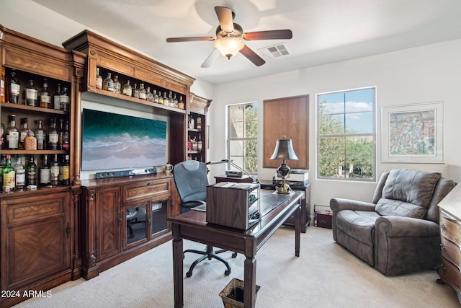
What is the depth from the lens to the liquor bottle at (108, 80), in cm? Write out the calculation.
Opposite edges: (109, 72), (108, 91)
True size across the line of sight ≈ 21.1 cm
Apparent size = sqrt((109 - 108)^2 + (91 - 72)^2) = 19 px
Focal length ≈ 220 px
Depth = focal length * true size / apparent size = 220 * 21.1 / 19 = 244.3 cm
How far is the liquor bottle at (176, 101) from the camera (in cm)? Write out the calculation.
Opposite edges: (175, 93), (175, 107)
True size across the line of sight ≈ 22.3 cm
Apparent size = 107 - 93 = 14 px
Depth = focal length * true size / apparent size = 220 * 22.3 / 14 = 350.4 cm
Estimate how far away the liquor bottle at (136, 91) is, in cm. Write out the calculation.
Opposite edges: (135, 83), (136, 98)
True size across the line of sight ≈ 18.9 cm
Apparent size = sqrt((136 - 135)^2 + (98 - 83)^2) = 15 px
Depth = focal length * true size / apparent size = 220 * 18.9 / 15 = 277.2 cm
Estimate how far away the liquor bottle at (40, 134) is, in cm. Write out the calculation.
Opposite edges: (38, 119), (42, 149)
True size across the line of sight ≈ 29.6 cm
Apparent size = sqrt((42 - 38)^2 + (149 - 119)^2) = 30 px
Depth = focal length * true size / apparent size = 220 * 29.6 / 30 = 217.1 cm
